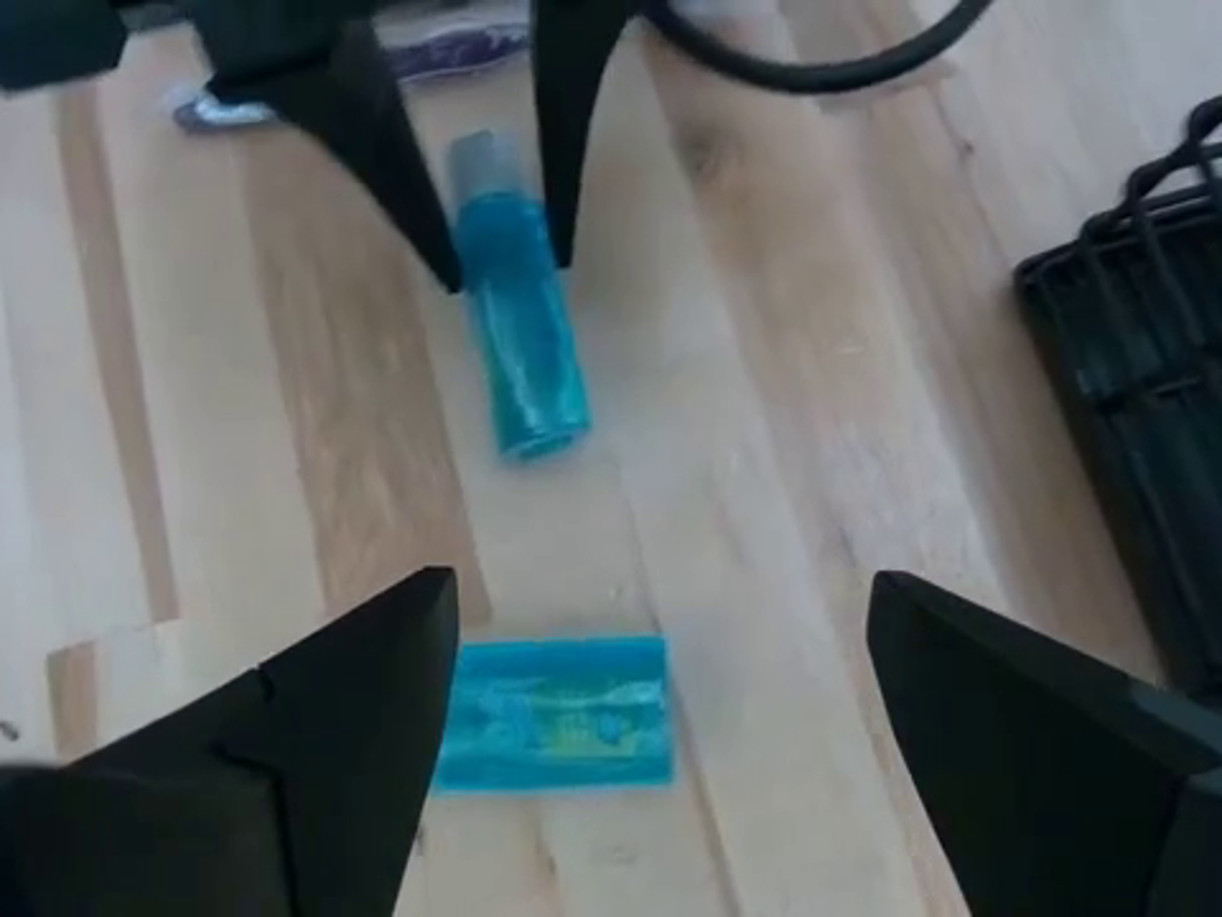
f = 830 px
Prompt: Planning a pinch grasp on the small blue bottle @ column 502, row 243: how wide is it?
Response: 3 cm

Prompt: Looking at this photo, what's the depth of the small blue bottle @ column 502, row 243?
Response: 23 cm

